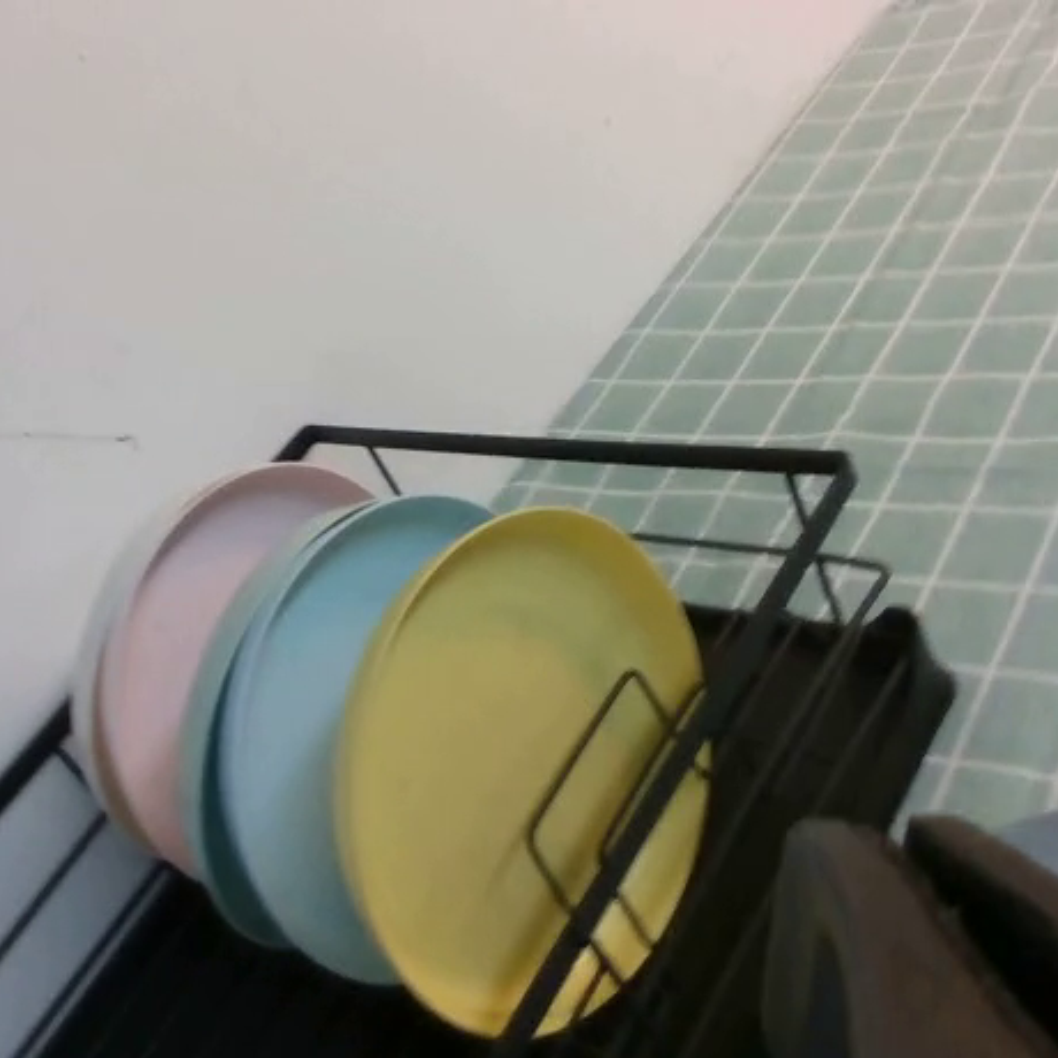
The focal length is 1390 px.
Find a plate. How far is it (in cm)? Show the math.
Position in the image: (302, 654)
Edges: (288, 940), (380, 503)
Size in pixels = √((380 − 288)² + (940 − 503)²) = 447 px
True size ≈ 15.9 cm
Depth = focal length × true size ÷ size in pixels = 1390 × 15.9 ÷ 447 = 49.4 cm
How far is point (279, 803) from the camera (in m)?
0.489
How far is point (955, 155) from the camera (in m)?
0.876
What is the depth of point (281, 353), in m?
0.681
